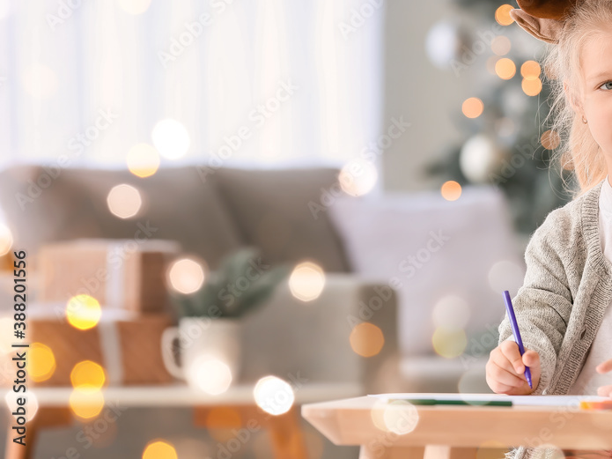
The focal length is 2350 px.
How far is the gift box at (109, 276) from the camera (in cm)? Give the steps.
Opposite edges: (39, 250), (178, 252)
Physical size ~ 23.5 cm
Size in pixels = sqrt((178 - 39)**2 + (252 - 250)**2) = 139 px
Distance = focal length * physical size / size in pixels = 2350 * 23.5 / 139 = 397.3 cm
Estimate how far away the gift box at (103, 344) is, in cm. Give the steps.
Opposite edges: (28, 325), (172, 323)
Physical size ~ 23.6 cm
Size in pixels = sqrt((172 - 28)**2 + (325 - 323)**2) = 144 px
Distance = focal length * physical size / size in pixels = 2350 * 23.6 / 144 = 385.1 cm
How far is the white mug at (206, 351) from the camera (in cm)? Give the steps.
Opposite edges: (162, 356), (241, 356)
Physical size ~ 13.3 cm
Size in pixels = 241 - 162 = 79 px
Distance = focal length * physical size / size in pixels = 2350 * 13.3 / 79 = 395.6 cm
